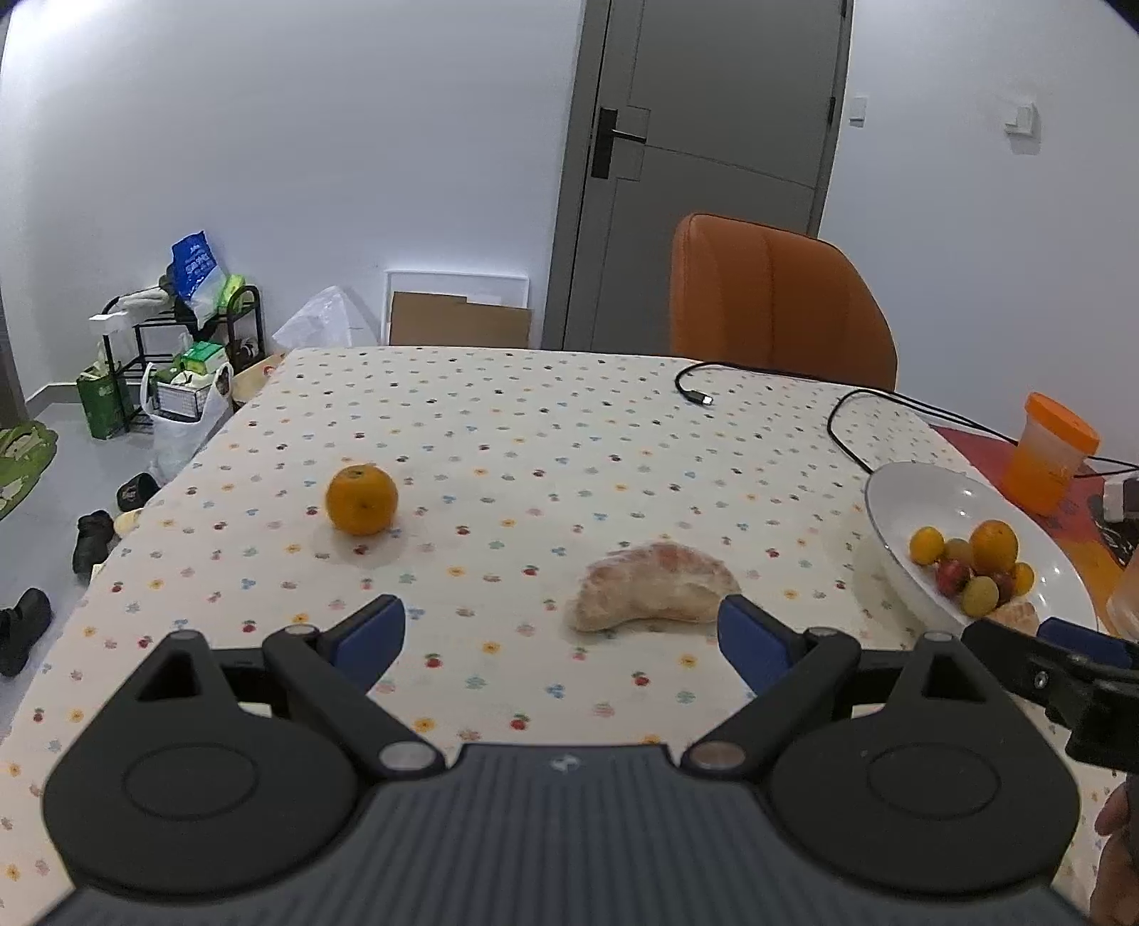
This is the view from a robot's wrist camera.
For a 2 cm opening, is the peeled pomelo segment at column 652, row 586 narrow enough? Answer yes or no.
No
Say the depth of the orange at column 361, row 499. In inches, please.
Approx. 10.0 in
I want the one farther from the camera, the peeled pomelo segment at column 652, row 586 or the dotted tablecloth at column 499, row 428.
The dotted tablecloth
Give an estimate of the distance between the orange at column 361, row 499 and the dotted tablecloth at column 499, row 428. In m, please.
Approx. 0.147 m
